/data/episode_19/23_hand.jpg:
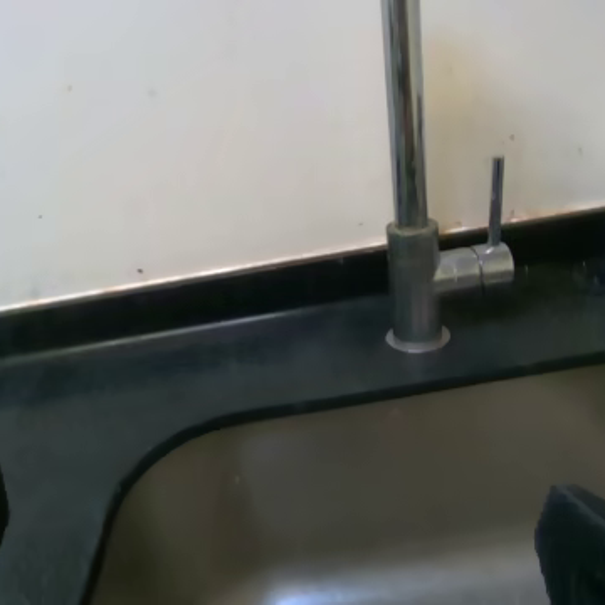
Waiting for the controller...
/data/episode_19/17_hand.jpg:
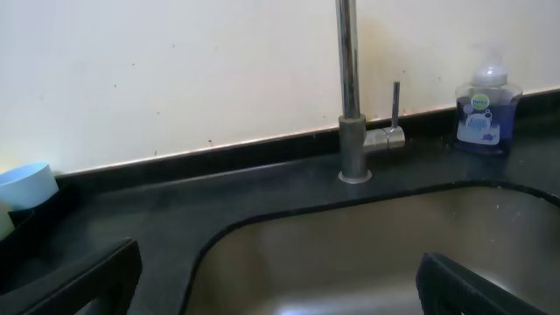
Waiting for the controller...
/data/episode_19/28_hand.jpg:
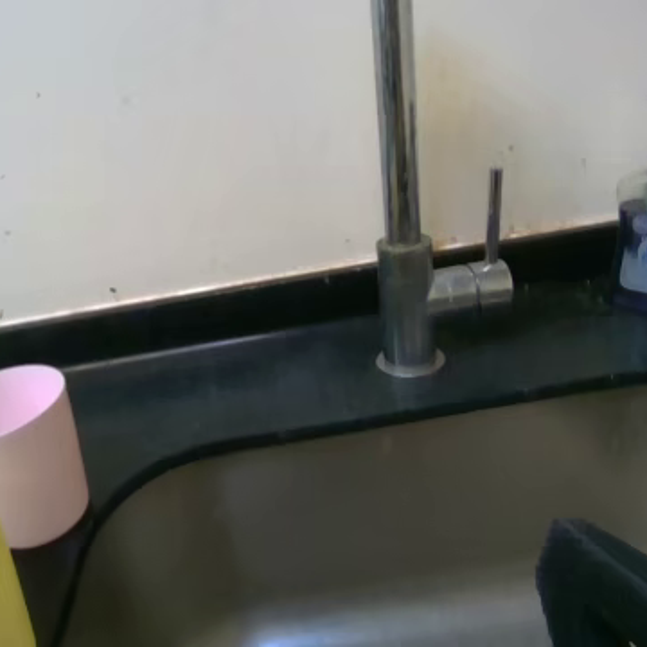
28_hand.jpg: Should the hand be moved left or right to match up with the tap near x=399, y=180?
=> Right
